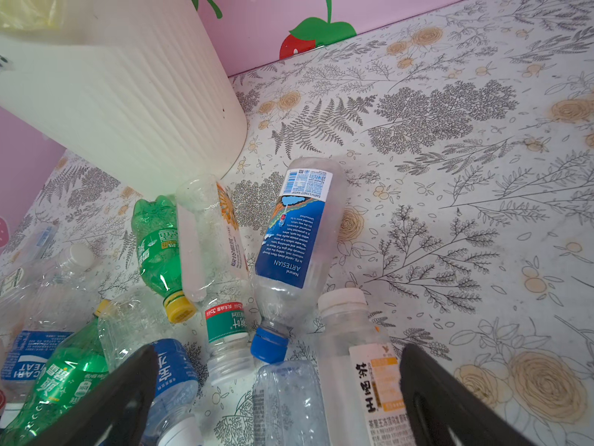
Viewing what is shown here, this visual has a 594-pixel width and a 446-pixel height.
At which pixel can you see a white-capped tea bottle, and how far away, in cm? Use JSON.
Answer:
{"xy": [362, 367], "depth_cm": 17.2}

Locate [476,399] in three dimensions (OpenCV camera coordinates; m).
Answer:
(0.048, 0.044, 0.072)

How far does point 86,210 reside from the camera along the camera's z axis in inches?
18.22

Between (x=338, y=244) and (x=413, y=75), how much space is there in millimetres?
250

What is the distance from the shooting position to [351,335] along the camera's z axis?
0.184 meters

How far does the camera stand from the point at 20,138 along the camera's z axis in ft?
1.883

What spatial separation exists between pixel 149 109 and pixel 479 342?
0.364 m

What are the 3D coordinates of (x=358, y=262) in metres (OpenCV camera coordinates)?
(0.062, 0.037, 0.260)

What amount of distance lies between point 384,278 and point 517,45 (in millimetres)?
318

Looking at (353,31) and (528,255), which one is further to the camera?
(353,31)

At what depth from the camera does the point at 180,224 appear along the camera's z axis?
27.2 centimetres

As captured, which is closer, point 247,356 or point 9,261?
point 247,356

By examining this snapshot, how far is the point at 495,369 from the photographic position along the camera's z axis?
19.6 centimetres

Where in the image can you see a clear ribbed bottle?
[289,401]

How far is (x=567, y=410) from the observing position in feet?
0.583

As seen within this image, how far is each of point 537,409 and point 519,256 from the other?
0.102 m

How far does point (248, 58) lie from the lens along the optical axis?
1.667 ft

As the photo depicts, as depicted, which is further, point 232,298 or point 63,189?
point 63,189

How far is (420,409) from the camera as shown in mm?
87
